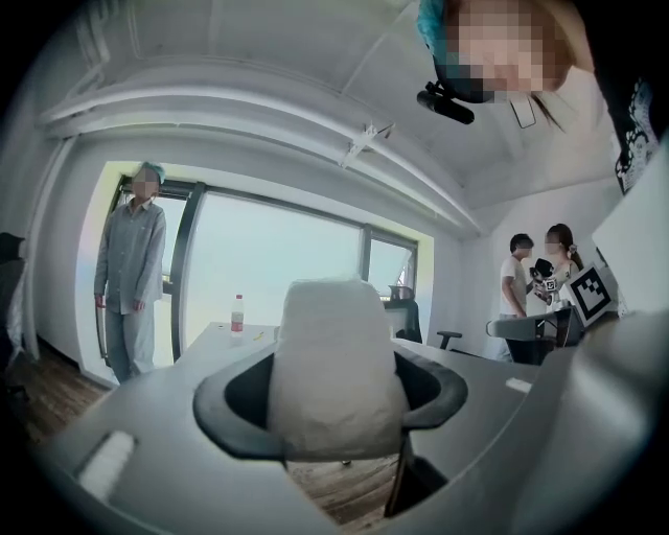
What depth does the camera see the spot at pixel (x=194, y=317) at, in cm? 101.9 centimetres
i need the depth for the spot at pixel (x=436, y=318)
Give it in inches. 72.3 inches
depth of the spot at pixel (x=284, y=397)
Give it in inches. 2.4 inches
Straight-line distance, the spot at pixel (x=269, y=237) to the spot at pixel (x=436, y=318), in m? 2.212 metres
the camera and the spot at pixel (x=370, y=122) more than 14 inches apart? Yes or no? yes
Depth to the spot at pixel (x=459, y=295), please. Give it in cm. 221.9 centimetres
